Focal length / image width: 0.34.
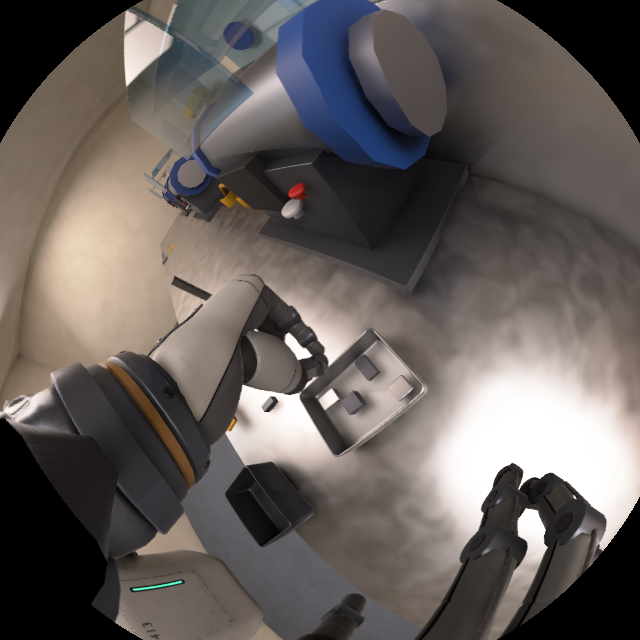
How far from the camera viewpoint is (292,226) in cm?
50.9

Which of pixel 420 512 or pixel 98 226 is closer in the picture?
pixel 420 512

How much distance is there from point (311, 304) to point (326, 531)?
1.471ft

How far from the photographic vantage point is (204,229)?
1126 mm

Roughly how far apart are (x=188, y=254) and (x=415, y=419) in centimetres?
138.1

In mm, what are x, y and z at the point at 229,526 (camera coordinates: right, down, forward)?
(-902, 2059, 1372)

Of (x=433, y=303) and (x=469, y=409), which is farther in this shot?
(x=433, y=303)

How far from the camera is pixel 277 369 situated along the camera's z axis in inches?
4.08

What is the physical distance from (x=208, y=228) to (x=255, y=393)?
1054 mm

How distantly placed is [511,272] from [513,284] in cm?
2.2

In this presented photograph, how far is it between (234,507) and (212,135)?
72.3 cm

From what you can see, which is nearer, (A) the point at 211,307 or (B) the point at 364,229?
(A) the point at 211,307

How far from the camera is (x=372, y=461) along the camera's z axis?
0.28 m

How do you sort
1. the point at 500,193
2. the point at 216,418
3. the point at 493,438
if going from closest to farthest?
the point at 216,418
the point at 493,438
the point at 500,193

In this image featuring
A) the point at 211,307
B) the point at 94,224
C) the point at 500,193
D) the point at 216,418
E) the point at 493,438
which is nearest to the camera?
the point at 216,418

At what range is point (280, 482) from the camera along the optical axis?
1.053 ft

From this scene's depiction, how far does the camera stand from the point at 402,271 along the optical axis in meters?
0.33

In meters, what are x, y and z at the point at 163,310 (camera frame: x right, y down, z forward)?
(-2.631, -0.160, 3.059)

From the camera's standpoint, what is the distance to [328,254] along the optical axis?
430mm

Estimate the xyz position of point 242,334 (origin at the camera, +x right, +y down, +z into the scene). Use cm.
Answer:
(-3.5, 0.7, 9.6)

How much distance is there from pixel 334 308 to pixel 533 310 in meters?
0.35

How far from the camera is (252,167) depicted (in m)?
0.28

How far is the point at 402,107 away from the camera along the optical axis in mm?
123
